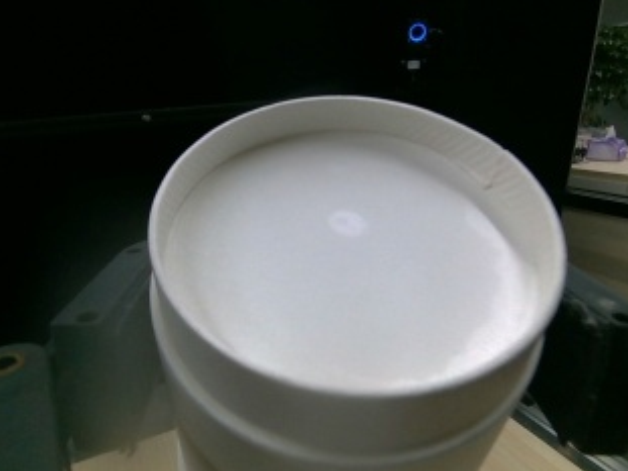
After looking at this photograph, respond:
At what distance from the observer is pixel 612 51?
3680 mm

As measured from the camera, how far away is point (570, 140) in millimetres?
1230

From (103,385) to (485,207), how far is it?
0.247 feet

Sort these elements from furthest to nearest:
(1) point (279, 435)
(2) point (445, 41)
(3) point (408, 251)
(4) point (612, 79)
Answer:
1. (4) point (612, 79)
2. (2) point (445, 41)
3. (3) point (408, 251)
4. (1) point (279, 435)

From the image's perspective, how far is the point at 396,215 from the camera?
8.7cm

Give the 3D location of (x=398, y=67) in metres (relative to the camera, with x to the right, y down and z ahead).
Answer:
(0.277, -0.552, 1.458)

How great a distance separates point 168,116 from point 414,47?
82.3cm

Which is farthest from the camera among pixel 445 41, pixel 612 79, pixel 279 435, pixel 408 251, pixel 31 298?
pixel 612 79

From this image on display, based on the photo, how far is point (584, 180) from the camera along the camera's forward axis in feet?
4.855

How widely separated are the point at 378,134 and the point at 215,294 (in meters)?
0.050

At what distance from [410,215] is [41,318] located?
1.345m

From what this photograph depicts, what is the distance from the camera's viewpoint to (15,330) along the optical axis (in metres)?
1.144

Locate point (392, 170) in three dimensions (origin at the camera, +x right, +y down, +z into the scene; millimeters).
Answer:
(16, -14, 93)

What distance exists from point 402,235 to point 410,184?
1.3 cm

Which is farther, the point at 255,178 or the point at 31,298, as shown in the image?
the point at 31,298

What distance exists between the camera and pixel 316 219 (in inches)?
3.35

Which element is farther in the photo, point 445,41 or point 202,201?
point 445,41

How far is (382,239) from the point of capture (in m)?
0.083

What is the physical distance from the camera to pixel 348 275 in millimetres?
79

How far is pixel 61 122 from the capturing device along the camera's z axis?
3.437 feet

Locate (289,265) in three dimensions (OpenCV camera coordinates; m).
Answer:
(-0.004, 0.005, 0.079)

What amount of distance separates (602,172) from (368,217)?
5.446 feet

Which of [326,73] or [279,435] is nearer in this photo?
[279,435]
